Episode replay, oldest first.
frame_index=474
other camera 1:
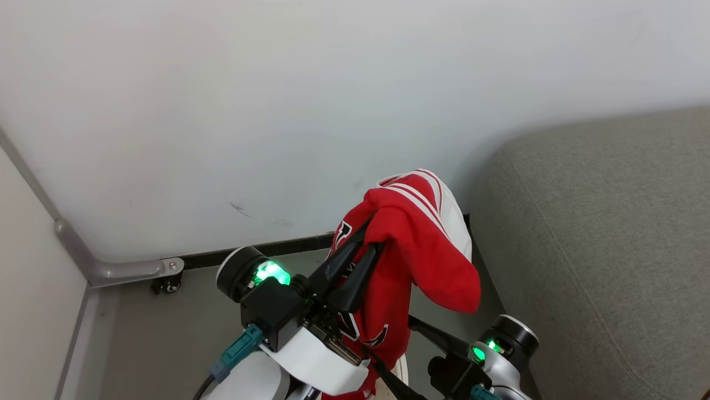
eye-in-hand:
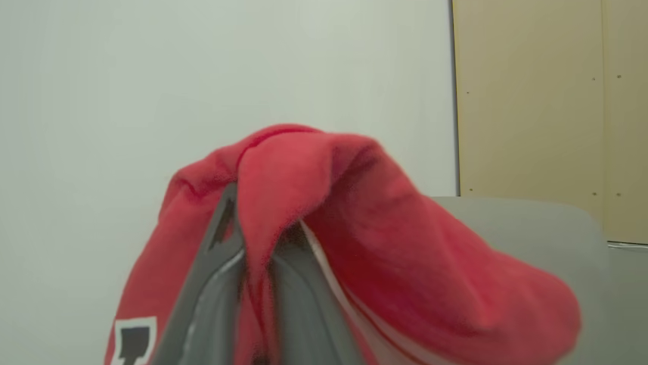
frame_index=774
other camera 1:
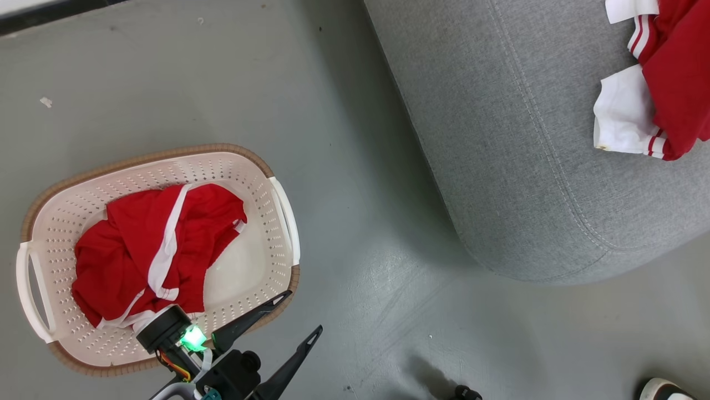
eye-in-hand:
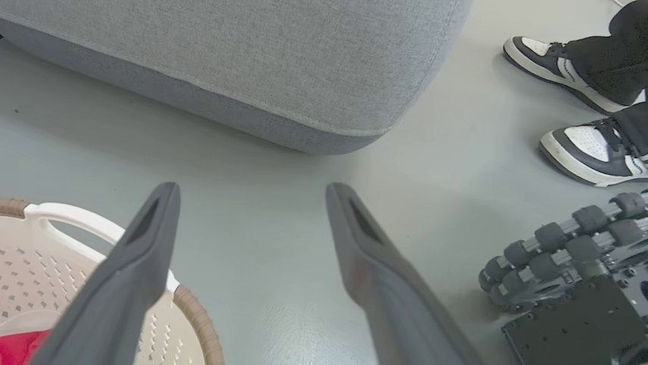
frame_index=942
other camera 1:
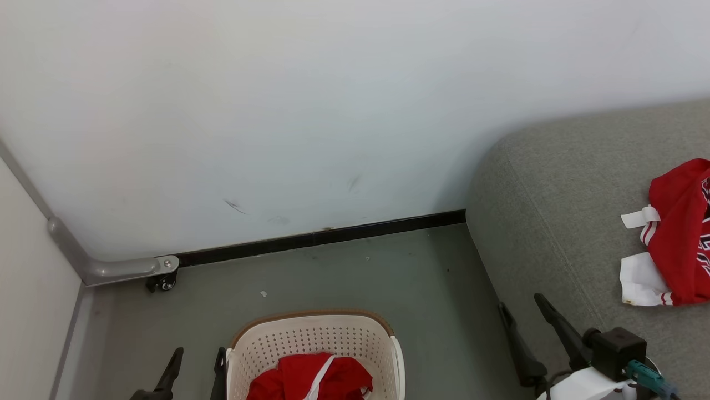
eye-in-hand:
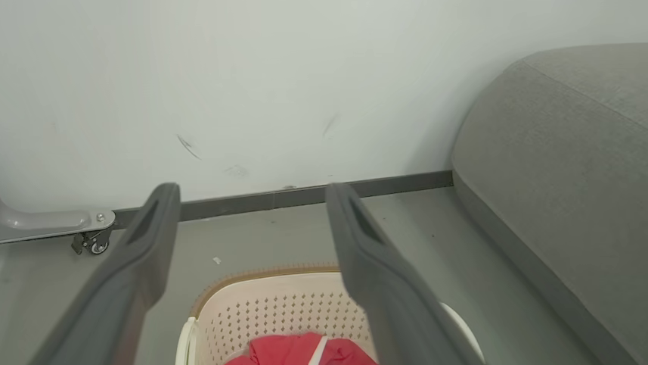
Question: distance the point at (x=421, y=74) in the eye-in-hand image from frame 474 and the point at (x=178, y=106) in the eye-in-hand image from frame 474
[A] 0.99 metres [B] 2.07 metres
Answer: [A] 0.99 metres

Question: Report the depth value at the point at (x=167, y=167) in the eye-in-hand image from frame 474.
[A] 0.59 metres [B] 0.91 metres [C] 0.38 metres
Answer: [A] 0.59 metres

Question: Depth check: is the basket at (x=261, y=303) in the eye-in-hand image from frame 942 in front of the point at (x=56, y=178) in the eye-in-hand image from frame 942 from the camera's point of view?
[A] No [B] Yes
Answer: [B] Yes

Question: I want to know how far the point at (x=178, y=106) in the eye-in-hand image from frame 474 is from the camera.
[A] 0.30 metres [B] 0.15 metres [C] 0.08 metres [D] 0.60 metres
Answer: [D] 0.60 metres

